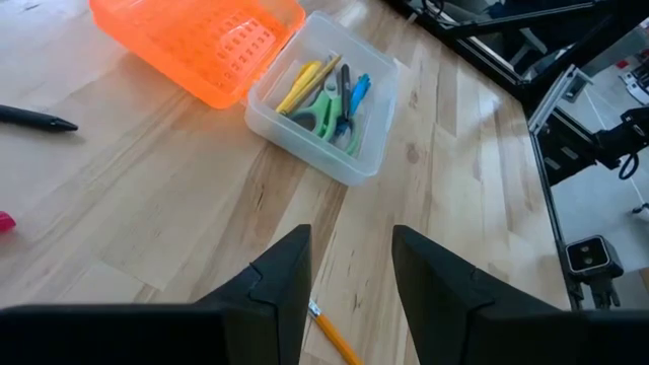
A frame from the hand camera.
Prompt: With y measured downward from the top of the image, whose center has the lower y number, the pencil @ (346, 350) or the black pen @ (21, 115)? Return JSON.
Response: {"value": "the black pen"}

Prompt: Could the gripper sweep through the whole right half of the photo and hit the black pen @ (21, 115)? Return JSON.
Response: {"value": "no"}

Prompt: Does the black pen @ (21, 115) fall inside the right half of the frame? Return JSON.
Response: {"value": "no"}

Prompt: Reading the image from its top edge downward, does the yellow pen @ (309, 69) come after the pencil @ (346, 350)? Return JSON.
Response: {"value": "no"}

